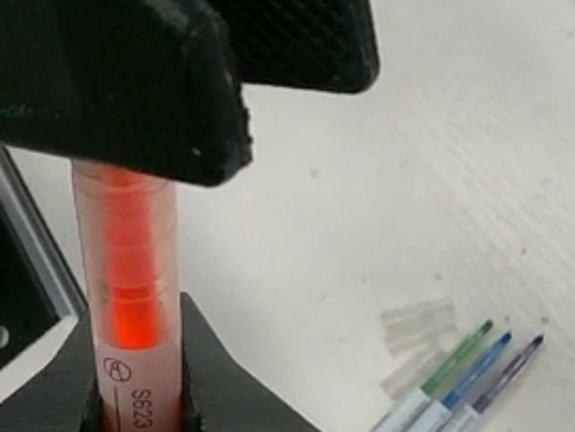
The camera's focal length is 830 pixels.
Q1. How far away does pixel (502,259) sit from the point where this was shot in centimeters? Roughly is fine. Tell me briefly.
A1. The depth at pixel (502,259) is 41 cm.

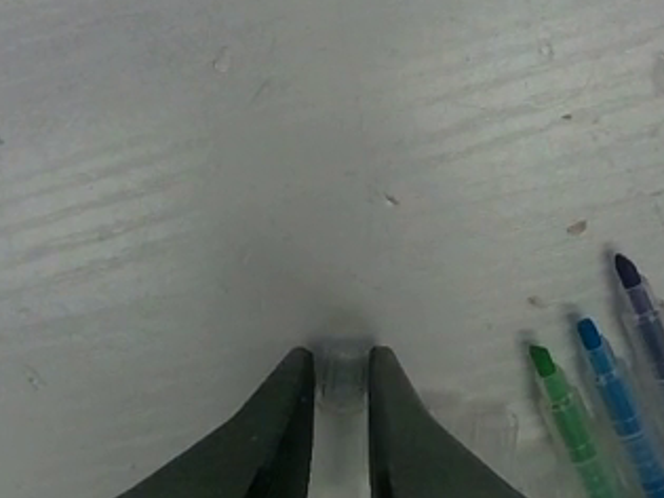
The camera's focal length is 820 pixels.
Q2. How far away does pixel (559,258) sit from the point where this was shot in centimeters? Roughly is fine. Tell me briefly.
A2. The depth at pixel (559,258) is 14 cm.

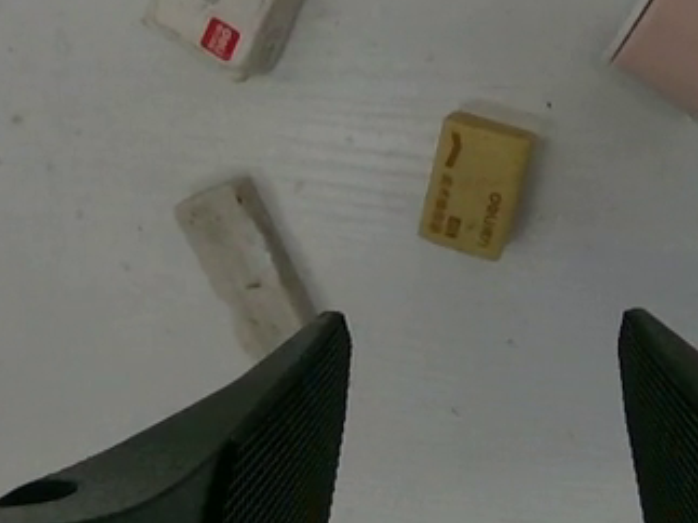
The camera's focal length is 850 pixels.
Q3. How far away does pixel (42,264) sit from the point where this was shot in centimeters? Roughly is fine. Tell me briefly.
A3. The depth at pixel (42,264) is 28 cm.

